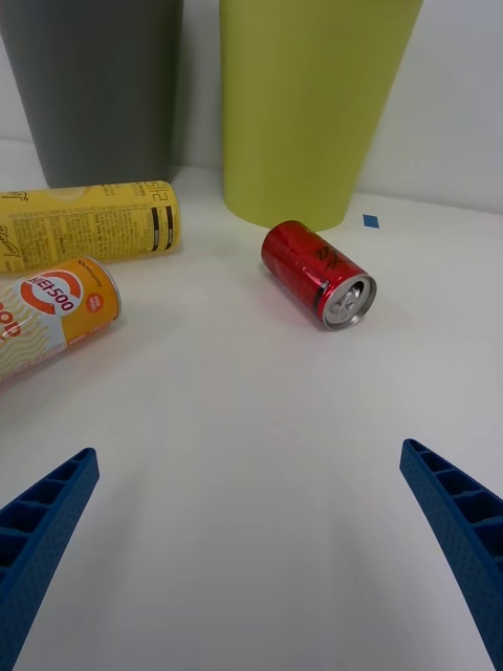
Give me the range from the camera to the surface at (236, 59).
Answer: About 0.383 meters
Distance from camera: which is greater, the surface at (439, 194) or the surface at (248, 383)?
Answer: The surface at (439, 194)
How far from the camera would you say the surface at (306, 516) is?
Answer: About 0.215 meters
